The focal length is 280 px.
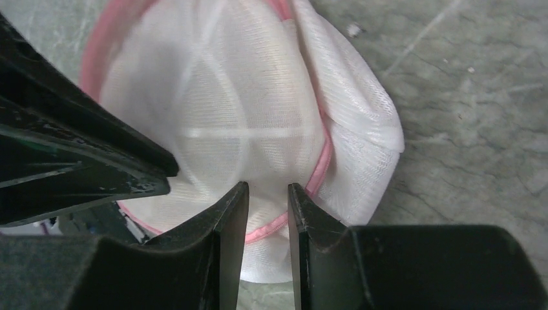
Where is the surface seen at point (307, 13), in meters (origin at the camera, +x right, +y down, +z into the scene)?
(0.012, -0.062, 0.123)

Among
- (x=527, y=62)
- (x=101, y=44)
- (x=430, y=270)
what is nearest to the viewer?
(x=430, y=270)

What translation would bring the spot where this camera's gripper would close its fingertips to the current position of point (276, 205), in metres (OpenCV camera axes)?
(0.005, 0.009, 0.004)

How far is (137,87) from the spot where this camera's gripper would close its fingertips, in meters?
0.095

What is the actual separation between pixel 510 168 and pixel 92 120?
17.9 cm

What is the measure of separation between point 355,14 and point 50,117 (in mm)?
149

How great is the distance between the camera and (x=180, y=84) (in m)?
0.145

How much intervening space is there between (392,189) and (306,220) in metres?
0.065

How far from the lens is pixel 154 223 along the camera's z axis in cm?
17.6

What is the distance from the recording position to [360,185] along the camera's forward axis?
12.7 centimetres

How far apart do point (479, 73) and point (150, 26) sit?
16.4 cm

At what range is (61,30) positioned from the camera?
335 mm

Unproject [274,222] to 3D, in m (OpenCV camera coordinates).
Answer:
(-0.003, 0.039, 0.158)

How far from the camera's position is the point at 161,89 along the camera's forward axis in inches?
5.95

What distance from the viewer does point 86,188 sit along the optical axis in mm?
133

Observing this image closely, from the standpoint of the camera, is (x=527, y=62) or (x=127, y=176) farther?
(x=127, y=176)

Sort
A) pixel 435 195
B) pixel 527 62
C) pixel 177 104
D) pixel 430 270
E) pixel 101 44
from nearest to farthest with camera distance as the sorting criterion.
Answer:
pixel 430 270, pixel 527 62, pixel 435 195, pixel 177 104, pixel 101 44

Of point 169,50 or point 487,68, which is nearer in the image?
point 487,68

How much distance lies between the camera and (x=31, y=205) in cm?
13.1

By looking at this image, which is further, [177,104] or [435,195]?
[177,104]

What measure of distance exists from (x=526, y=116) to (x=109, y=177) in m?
0.177

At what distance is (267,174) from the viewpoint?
144 millimetres

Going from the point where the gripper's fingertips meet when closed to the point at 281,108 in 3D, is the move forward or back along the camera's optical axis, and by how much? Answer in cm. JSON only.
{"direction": "back", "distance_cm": 1.9}

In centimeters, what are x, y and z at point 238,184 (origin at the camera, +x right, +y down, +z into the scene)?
(-2.0, 1.5, 13.8)

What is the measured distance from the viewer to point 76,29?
312 mm

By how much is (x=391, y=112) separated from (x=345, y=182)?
38 millimetres

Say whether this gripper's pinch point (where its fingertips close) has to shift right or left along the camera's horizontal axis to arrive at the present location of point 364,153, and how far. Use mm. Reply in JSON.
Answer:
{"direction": "right", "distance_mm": 43}
